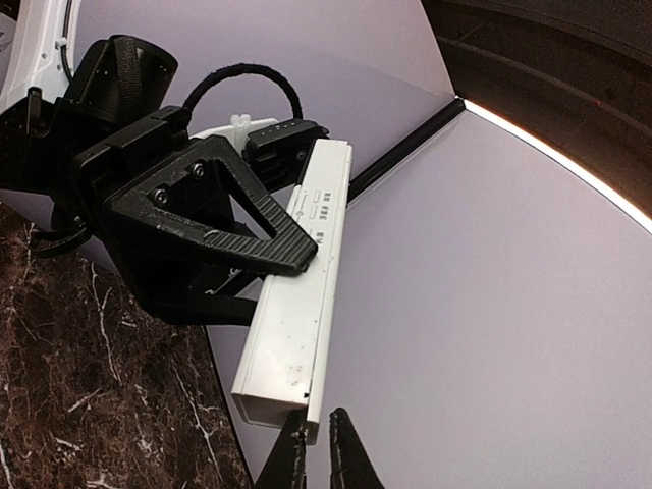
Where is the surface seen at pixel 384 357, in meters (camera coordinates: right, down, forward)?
(0.131, 0.214, 0.640)

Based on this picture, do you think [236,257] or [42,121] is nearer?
[236,257]

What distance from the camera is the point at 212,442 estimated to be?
0.598 meters

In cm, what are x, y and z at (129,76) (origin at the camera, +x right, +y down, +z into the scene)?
(-11.6, -10.4, 17.8)

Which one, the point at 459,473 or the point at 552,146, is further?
the point at 552,146

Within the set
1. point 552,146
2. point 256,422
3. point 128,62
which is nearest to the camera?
point 256,422

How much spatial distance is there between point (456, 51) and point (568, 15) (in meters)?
1.180

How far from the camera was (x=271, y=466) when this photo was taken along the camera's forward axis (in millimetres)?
64

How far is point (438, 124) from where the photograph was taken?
0.850 m

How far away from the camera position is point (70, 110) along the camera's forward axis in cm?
18.0

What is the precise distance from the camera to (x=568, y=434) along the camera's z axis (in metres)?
0.398

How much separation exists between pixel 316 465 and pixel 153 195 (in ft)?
2.089

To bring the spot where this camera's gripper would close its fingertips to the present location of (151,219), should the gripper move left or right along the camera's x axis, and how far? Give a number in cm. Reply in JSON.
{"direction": "left", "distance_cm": 6.0}

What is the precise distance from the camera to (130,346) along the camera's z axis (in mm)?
601

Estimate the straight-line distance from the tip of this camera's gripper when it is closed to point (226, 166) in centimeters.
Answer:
10.4

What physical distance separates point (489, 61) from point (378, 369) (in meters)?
2.877

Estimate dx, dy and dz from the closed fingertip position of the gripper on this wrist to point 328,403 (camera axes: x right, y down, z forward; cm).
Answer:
(2.3, 26.1, 54.9)

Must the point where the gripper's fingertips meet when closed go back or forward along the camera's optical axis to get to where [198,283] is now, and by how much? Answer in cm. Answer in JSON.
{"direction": "forward", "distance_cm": 6.6}

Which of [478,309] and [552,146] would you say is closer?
[478,309]

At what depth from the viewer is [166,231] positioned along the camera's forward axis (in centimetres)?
11.5

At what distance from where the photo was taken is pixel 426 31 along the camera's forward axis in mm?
697

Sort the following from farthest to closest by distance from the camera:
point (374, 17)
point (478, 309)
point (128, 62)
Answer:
point (374, 17) → point (478, 309) → point (128, 62)

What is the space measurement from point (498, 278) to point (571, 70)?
7.736 ft

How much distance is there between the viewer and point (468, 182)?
73.9 centimetres

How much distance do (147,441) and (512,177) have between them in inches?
34.92

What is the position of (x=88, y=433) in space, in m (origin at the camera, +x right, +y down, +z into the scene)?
(-0.334, 0.275, 0.383)

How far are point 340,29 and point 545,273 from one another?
0.628 meters
